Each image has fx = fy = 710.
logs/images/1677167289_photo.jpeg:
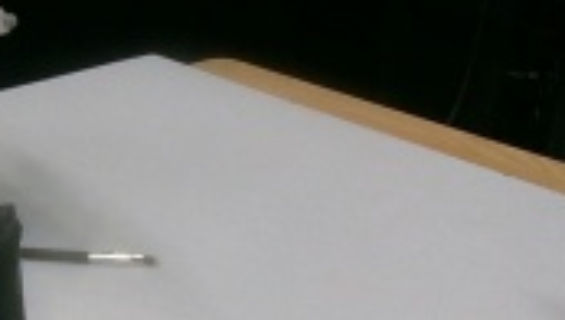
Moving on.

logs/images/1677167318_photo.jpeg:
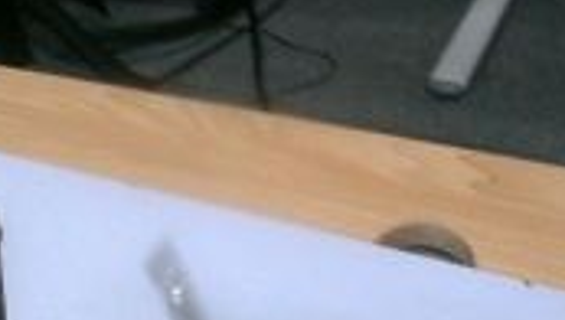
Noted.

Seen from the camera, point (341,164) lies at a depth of 16 inches.
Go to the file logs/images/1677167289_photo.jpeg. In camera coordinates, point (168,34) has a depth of 55 inches.
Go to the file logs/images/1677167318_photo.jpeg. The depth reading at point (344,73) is 59 inches.
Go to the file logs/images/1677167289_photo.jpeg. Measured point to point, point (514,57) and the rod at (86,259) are 62 inches apart.
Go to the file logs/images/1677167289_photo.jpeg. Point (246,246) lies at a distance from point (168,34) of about 42 inches.
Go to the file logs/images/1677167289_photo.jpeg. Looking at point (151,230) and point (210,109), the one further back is point (210,109).
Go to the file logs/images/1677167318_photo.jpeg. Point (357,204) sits 15 inches from the camera.
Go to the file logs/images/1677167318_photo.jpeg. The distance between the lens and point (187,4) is 64 inches.
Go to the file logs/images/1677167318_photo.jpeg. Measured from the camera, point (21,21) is 61 inches away.
